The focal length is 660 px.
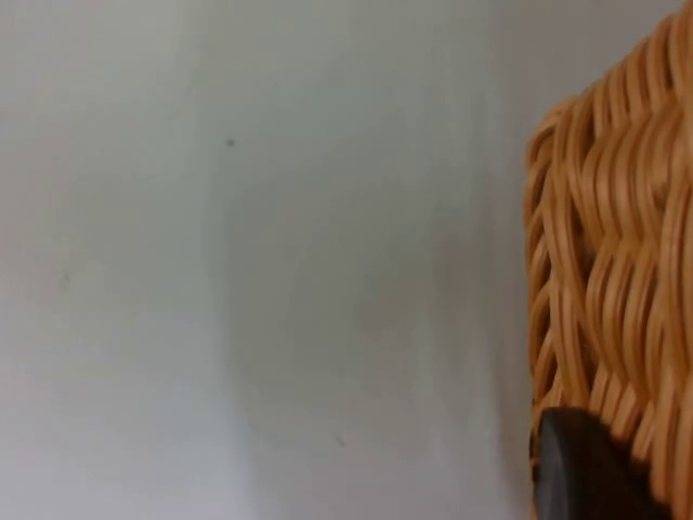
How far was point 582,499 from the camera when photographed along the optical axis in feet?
0.346

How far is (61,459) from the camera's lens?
0.513ft

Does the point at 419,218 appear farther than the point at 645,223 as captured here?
Yes

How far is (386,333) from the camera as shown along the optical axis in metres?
0.185

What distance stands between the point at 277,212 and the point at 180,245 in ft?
0.086

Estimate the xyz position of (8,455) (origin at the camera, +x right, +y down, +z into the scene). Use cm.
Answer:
(-7.8, 4.2, 15.2)

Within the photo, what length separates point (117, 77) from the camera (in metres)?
0.161

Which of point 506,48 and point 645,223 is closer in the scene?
point 645,223

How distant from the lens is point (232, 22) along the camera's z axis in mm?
171

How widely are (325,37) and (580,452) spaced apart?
12.4cm

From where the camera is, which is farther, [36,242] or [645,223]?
[36,242]

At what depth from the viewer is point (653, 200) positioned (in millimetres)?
100

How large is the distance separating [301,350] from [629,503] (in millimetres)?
93

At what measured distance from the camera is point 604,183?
110 mm

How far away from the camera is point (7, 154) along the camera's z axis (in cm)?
15.3

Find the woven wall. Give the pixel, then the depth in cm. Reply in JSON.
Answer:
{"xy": [623, 238], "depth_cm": 10.6}

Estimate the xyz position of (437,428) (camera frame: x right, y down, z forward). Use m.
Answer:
(0.025, 0.045, 0.191)

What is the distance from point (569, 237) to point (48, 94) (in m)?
0.121
